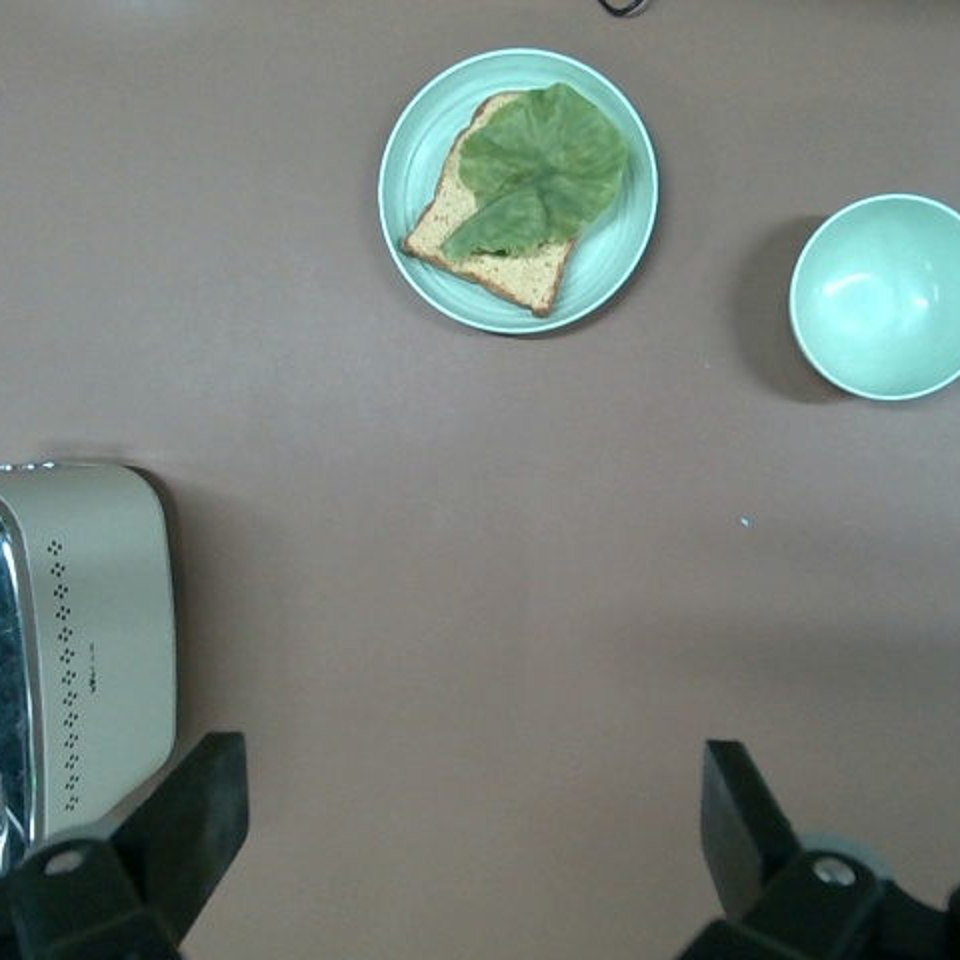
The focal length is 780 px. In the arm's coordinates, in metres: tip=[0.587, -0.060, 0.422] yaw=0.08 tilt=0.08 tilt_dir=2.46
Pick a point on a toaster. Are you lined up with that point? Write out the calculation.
Toaster: pixel (69, 639)
Where the gripper would land: (545, 553)
Offset right in the image ≈ -0.284 m
Offset up in the image ≈ -0.032 m
Image right, in the arm's axes = (cos(yaw), sin(yaw)) = (cos(0.08), sin(0.08)) = (0.997, 0.080)
Image up, in the arm's axes = (-sin(yaw), cos(yaw)) = (-0.080, 0.997)
Move = offset right × image right + offset up × image up = -0.284 × (0.997, 0.080) + (-0.032) × (-0.080, 0.997) = (-0.281, -0.055) m
Target = tip + move = (0.587, -0.060) + (-0.281, -0.055) = (0.306, -0.115) m
Distance to move = √((-0.281)² + (-0.055)²) = 0.286 m
Lined up (within 0.02 m)? 0.286 ≥ 0.02, so no
